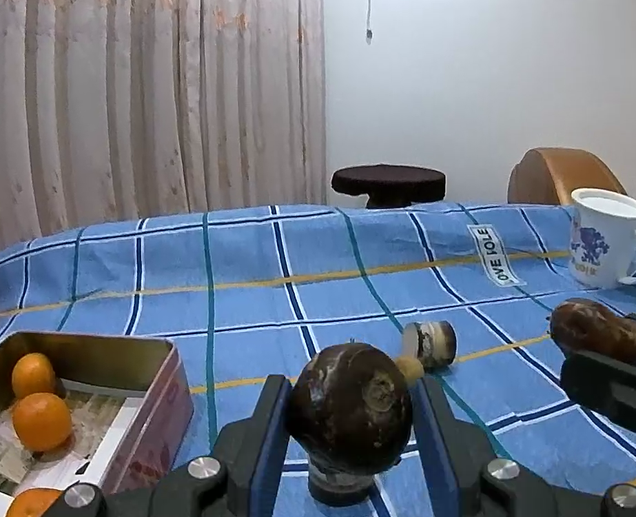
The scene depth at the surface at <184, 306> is 0.39m.
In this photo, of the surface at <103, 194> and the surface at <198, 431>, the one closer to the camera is the surface at <198, 431>.
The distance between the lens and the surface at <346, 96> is 2.59m.
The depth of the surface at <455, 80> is 2.34m.
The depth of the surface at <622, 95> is 1.95m.
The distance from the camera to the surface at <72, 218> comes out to 1.16m.
